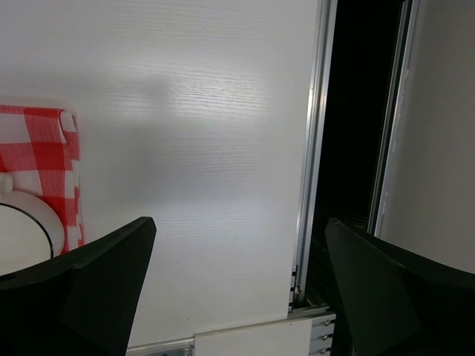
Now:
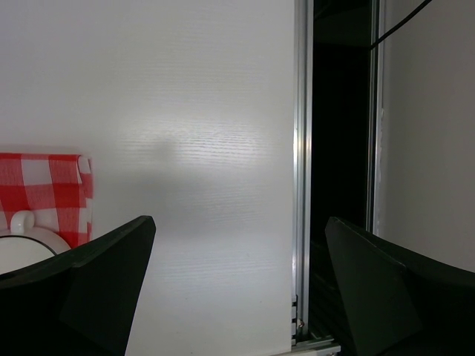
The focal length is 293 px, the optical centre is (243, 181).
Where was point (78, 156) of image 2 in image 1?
[60, 111]
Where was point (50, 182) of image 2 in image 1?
[28, 141]
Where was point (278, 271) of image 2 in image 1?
[280, 242]
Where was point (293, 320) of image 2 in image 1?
[291, 289]
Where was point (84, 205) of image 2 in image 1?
[70, 168]
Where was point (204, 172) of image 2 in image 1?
[206, 135]
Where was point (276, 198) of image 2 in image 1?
[284, 166]
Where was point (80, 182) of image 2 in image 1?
[64, 142]
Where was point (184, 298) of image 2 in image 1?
[181, 267]
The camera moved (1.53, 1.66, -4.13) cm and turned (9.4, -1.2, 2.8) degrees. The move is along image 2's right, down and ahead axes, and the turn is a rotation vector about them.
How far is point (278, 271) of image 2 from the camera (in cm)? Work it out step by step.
In image 1: (280, 242)
Lens distortion: small
Without the rotation = (280, 242) rotated by (-9.4, 1.2, -2.8) degrees = (293, 292)
Disparity in y = 292 - 271 = 21 px
Pixels from centre = 292 - 181 = 111 px
Depth = (focal length × move down - pixels from centre × move ahead) / disparity = (293 × 1.66 - 111 × (-4.13)) / 21 = (486.38 - (-458.43)) / 21 = 944.81 / 21 = 45.0 cm
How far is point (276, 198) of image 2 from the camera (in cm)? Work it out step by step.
In image 1: (284, 166)
Lens distortion: small
Without the rotation = (284, 166) rotated by (-9.4, 1.2, -2.8) degrees = (291, 212)
Disparity in x = 291 - 276 = 15 px
Pixels from centre = 291 - 243 = 48 px
Depth = (focal length × move right - pixels from centre × move ahead) / disparity = (293 × 1.53 - 48 × (-4.13)) / 15 = (448.29 - (-198.24)) / 15 = 646.53 / 15 = 43.1 cm
